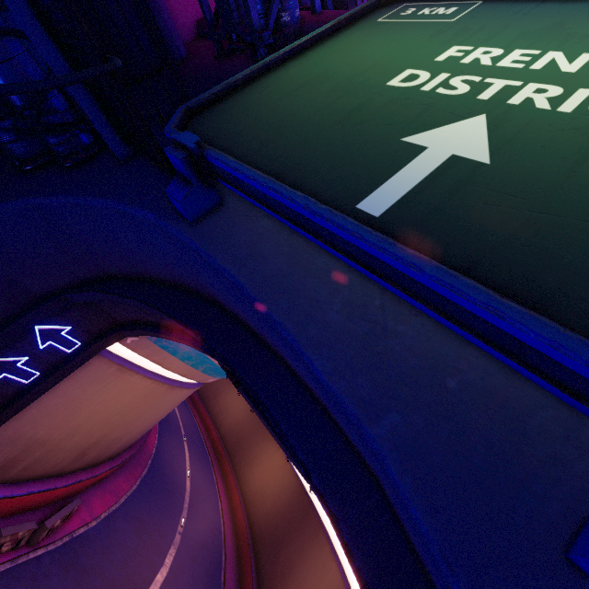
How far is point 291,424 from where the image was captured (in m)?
4.74

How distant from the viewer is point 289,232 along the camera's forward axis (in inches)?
140

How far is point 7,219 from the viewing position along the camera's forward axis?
6.36 m

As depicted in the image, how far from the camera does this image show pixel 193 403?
48188 mm

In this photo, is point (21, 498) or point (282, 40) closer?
point (282, 40)

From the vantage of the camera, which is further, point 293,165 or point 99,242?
point 99,242

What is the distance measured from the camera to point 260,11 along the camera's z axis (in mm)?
7188

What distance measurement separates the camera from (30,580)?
37.7 ft

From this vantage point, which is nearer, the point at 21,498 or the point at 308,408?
the point at 308,408

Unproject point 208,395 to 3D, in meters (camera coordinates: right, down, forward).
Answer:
(-14.33, 16.78, 49.03)

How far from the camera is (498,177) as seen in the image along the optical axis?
239 centimetres

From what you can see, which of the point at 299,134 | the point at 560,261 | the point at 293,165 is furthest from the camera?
the point at 299,134

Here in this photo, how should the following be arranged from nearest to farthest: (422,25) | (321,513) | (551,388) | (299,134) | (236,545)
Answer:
(551,388), (299,134), (422,25), (321,513), (236,545)

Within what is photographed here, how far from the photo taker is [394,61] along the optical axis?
4160 mm

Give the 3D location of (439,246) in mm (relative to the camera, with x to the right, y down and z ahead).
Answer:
(1045, -348, 2123)

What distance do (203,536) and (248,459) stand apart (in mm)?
13312

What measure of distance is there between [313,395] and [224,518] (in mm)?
31769

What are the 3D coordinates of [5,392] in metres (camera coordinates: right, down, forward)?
(-8.67, 2.94, 8.82)

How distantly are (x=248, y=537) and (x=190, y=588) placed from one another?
373 inches

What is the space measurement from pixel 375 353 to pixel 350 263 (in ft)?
2.57

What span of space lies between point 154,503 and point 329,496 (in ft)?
77.8

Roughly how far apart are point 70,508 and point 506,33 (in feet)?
70.6

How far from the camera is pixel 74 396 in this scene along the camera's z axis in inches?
445
